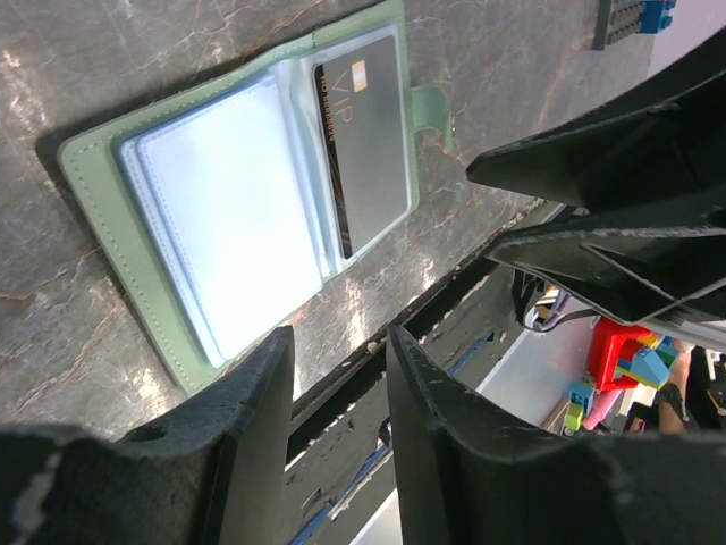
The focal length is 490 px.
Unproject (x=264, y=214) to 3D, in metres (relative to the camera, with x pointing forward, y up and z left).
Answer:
(0.178, 0.021, 0.036)

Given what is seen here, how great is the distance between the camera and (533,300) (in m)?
0.468

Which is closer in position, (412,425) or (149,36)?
(412,425)

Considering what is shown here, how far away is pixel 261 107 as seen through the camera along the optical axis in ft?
0.526

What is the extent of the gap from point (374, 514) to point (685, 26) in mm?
646

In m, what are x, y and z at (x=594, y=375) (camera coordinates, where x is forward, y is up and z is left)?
(0.858, -0.177, -0.399)

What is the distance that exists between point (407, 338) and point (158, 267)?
0.083 meters

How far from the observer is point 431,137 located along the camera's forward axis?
10.69 inches

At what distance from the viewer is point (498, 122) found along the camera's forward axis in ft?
1.080

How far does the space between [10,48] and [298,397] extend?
18.7 cm

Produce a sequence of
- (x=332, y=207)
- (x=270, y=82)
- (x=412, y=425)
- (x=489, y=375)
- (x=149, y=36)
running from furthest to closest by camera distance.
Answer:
(x=489, y=375) > (x=332, y=207) > (x=270, y=82) > (x=149, y=36) > (x=412, y=425)

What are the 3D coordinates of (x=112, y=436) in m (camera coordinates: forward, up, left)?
(0.167, -0.057, 0.087)

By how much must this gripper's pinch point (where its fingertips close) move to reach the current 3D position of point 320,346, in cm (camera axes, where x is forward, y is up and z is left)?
(9.9, -1.9, 1.4)

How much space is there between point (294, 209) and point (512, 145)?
10.0cm

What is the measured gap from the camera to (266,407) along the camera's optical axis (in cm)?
8.8

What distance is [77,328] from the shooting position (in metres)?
0.146

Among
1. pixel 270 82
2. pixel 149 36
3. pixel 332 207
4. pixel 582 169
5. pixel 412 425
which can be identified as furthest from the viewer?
pixel 582 169

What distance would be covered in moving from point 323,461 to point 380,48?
8.61 inches

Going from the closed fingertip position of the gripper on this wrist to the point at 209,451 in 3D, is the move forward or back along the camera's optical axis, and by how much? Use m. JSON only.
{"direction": "back", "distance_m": 0.092}

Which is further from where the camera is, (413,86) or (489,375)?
(489,375)

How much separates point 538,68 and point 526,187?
0.541 feet

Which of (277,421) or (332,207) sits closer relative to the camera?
(277,421)

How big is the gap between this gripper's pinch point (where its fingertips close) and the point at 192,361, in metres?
0.065

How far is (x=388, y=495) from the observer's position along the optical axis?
0.360 meters

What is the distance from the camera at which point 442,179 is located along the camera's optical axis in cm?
29.4

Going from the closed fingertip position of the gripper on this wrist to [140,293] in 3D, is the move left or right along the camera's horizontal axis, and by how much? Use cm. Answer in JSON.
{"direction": "left", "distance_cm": 6.3}

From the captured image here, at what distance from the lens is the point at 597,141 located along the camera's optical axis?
0.707ft
